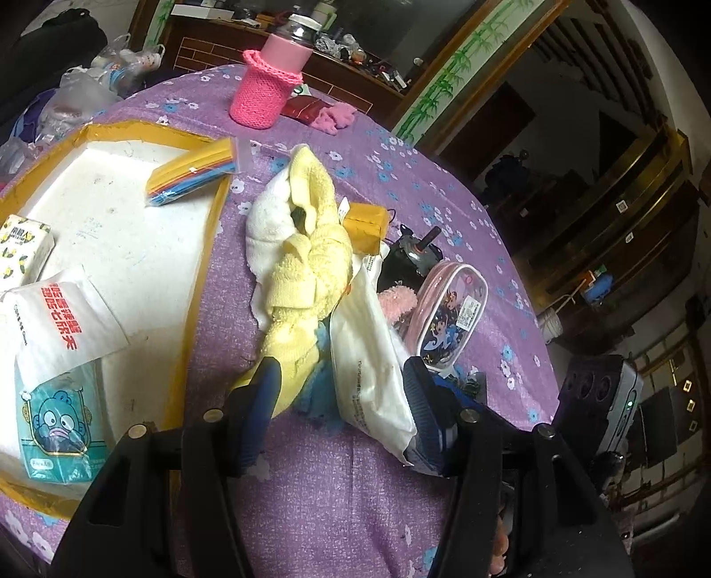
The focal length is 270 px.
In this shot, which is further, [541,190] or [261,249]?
[541,190]

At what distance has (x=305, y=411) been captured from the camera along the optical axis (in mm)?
156

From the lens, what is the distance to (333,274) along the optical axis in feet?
0.56

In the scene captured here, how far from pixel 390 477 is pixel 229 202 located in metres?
0.28

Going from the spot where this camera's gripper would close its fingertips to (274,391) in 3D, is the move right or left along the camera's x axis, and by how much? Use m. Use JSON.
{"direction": "left", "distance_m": 0.026}

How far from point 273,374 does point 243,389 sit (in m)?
0.02

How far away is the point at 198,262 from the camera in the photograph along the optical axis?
185 mm

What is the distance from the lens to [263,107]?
12.28 inches

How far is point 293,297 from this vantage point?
0.16 meters

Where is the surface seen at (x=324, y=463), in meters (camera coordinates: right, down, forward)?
(-0.012, 0.111, 0.155)

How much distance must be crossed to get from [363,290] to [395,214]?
264mm

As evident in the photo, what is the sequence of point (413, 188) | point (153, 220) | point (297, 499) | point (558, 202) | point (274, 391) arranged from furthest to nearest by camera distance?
point (558, 202) > point (413, 188) > point (153, 220) > point (297, 499) > point (274, 391)

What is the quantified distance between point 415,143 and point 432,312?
4.612 ft

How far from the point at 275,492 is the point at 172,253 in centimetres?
17.9

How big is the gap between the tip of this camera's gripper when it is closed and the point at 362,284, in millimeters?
55

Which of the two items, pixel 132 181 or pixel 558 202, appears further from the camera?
pixel 558 202

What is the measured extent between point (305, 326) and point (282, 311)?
0.056 feet

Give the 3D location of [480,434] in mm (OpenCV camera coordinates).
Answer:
(41, 42, 66)

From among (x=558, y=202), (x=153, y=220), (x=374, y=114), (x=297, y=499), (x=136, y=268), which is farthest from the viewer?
(x=558, y=202)

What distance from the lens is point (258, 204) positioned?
0.644ft

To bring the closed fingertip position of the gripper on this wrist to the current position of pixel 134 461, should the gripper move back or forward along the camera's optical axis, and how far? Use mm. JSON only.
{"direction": "back", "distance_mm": 83}

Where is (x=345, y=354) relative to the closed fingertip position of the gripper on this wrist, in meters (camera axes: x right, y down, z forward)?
(0.002, 0.001, 0.027)

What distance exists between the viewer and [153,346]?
0.14 m

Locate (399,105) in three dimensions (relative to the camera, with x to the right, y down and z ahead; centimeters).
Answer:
(25.7, -84.0, 101.6)

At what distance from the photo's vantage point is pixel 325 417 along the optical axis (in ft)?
0.53

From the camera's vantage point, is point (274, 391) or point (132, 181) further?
point (132, 181)

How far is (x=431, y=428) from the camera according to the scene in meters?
0.08
